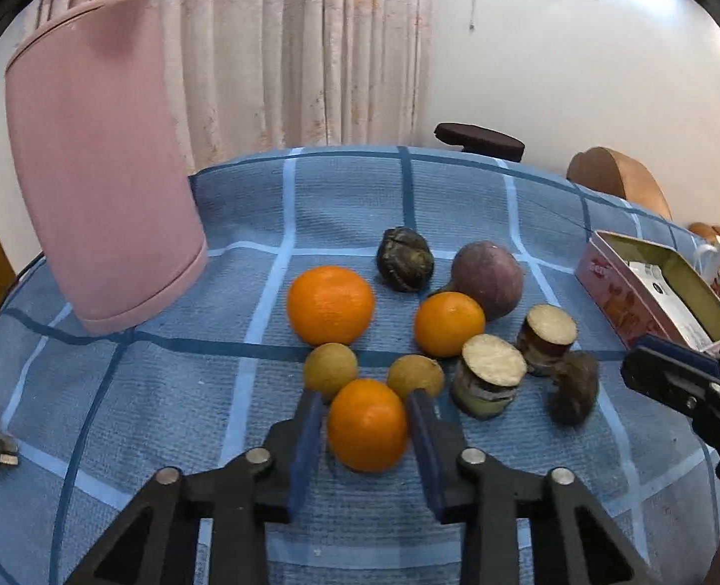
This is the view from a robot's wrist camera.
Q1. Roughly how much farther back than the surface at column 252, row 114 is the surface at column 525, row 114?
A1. roughly 93.7cm

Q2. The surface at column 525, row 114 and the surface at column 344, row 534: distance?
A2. roughly 263.4cm

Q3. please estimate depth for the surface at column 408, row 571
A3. roughly 8.1cm

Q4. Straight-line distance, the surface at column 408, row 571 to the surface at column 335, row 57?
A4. roughly 149.7cm

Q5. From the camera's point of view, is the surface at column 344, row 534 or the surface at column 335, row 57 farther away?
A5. the surface at column 335, row 57

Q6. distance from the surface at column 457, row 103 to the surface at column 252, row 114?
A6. roughly 185.5cm

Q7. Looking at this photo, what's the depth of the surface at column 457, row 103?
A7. roughly 204.8cm

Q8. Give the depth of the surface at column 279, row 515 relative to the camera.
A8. roughly 5.8cm

